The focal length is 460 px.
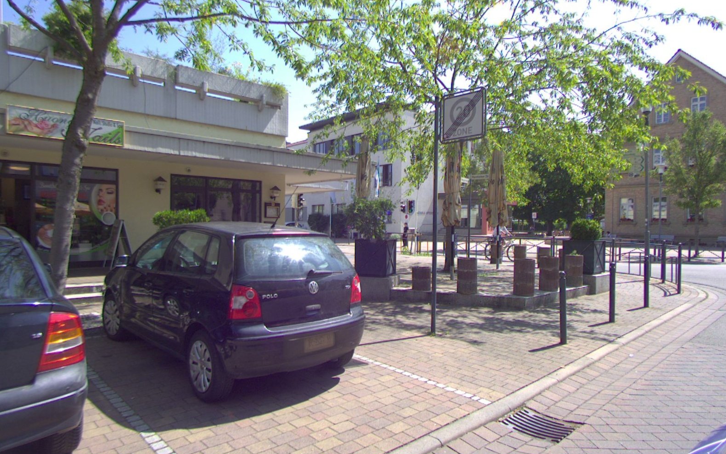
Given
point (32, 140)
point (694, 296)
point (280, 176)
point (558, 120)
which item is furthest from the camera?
point (280, 176)

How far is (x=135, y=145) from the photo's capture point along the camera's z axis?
956cm

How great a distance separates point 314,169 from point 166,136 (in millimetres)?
4239

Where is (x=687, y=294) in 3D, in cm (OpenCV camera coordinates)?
(656, 132, 976)

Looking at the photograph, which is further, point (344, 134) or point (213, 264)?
point (344, 134)

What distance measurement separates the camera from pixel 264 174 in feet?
46.6

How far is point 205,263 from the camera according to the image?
13.1ft

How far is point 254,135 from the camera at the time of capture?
13947mm

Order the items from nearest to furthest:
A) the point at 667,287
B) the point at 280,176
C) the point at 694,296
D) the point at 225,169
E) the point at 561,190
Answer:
the point at 694,296 < the point at 667,287 < the point at 225,169 < the point at 280,176 < the point at 561,190

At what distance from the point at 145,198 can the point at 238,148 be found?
9.45ft

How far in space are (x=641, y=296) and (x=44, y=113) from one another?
12092 millimetres

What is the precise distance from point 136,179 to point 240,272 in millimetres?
9434

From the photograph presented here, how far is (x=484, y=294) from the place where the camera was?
8.14 metres

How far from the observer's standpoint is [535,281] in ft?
32.9

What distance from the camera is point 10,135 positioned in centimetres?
803

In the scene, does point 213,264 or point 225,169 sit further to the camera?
point 225,169

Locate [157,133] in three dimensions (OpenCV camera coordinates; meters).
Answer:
(-4.57, -1.99, 9.88)

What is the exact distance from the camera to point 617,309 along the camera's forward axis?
26.4ft

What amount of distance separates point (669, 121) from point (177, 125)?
41606 mm

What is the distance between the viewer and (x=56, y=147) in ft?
31.4

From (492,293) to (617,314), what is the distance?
1.85 meters

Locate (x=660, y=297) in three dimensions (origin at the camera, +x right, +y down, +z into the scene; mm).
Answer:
(5875, 1339, 9483)

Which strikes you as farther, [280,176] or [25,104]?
[280,176]
